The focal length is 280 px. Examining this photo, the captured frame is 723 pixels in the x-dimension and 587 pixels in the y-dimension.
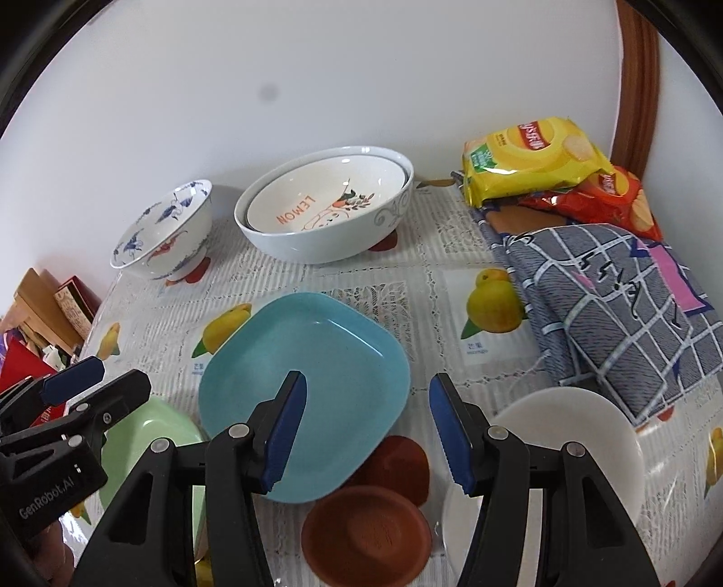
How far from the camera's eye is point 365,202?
0.320 m

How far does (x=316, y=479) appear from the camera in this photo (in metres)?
0.149

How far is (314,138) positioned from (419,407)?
35.1 centimetres

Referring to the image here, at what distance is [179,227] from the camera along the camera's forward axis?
0.803 ft

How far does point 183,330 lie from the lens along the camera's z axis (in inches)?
10.18

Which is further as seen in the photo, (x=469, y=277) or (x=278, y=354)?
(x=469, y=277)

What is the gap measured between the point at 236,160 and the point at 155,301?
0.232 metres

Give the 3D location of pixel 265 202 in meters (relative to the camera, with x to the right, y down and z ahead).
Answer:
(-0.123, -0.127, 0.304)

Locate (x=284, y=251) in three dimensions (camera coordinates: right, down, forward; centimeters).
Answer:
(-7.4, -5.1, 24.0)

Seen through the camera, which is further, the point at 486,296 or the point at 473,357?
the point at 486,296

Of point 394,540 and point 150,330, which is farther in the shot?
point 150,330

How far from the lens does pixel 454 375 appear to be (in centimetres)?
19.2

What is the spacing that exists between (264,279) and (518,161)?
1.003ft

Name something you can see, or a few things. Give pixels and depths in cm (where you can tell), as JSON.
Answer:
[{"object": "folded checked cloth", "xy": [610, 298]}, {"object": "brown saucer", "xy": [366, 533], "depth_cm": 12.5}, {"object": "yellow chip bag", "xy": [529, 158], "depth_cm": 23.2}, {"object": "plain white bowl", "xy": [589, 424], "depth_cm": 10.9}]

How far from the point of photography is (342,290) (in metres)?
0.250

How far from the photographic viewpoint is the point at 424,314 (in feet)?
0.742

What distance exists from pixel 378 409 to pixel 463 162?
0.301 m

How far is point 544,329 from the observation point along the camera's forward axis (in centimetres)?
17.7
